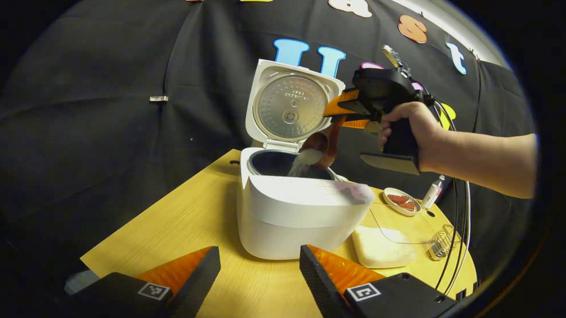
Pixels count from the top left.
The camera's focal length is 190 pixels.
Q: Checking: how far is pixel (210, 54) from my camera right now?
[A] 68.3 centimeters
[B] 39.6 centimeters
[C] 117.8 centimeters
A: A
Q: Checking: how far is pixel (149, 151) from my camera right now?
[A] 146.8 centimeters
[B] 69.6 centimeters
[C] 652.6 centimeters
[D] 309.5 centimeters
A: B
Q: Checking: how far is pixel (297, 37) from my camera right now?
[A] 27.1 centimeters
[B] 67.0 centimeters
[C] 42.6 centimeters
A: B
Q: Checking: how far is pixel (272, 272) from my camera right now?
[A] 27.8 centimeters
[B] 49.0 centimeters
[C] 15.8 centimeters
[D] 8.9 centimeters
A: A
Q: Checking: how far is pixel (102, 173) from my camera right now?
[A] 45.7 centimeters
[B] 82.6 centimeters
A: A
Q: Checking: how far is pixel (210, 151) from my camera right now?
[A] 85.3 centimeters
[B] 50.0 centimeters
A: A
